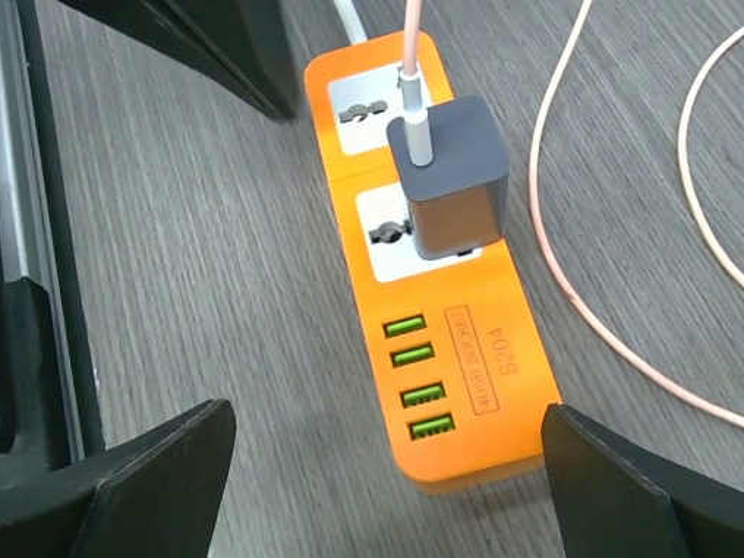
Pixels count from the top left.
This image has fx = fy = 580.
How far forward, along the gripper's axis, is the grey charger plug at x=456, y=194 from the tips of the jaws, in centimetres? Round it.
Only counting the approach direction, the grey charger plug at x=456, y=194 is forward of the fingertip plane by 4 centimetres.
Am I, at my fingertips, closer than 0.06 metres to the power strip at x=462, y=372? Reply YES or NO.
YES.
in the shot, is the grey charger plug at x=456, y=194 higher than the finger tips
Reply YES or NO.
YES.
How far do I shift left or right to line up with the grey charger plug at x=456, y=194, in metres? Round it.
I need to move sideways to line up with the grey charger plug at x=456, y=194, and the move is 0.02 metres to the right.
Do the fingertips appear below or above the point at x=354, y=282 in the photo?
The fingertips appear below the point at x=354, y=282 in the photo.
